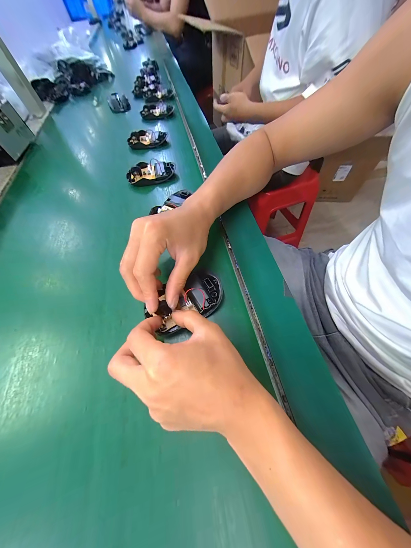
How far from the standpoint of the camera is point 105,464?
0.527 ft

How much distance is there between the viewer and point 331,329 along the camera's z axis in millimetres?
342

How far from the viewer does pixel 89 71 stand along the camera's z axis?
719 mm

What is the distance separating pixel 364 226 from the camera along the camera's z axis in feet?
4.162

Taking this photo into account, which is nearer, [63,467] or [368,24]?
[63,467]

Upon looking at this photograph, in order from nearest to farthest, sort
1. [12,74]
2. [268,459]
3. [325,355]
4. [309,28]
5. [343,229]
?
1. [268,459]
2. [325,355]
3. [309,28]
4. [12,74]
5. [343,229]

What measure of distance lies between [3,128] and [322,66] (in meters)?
0.726

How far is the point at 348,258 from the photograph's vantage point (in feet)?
1.116

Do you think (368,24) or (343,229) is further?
(343,229)

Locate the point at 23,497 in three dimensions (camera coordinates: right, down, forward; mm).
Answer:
(-151, 186, 151)

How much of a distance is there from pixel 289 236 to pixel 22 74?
3.768ft

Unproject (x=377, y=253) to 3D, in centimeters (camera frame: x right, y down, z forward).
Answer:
(24.9, -2.9, 26.5)

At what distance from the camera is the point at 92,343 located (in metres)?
0.212

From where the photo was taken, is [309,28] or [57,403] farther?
[309,28]

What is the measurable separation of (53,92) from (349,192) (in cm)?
174.5

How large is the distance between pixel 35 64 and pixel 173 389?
47.67 inches

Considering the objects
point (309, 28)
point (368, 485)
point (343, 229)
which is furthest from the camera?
point (343, 229)

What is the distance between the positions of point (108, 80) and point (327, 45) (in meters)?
0.830

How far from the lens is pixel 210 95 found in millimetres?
1633

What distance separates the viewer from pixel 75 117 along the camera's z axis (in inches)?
27.65

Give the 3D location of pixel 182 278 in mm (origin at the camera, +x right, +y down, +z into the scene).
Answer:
(-26, 5, 200)

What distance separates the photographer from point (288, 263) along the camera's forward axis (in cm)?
44.6

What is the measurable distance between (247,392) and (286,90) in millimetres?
779
